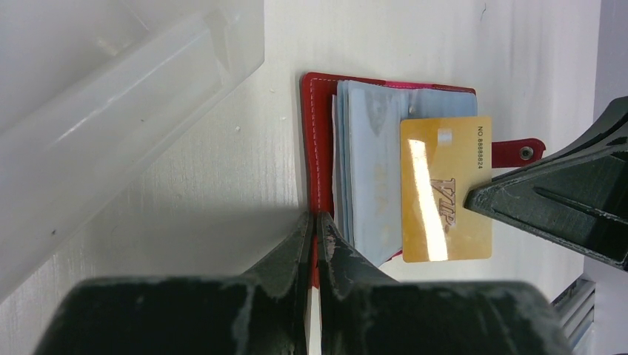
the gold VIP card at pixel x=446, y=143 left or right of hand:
Right.
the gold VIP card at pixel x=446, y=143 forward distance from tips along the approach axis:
5 cm.
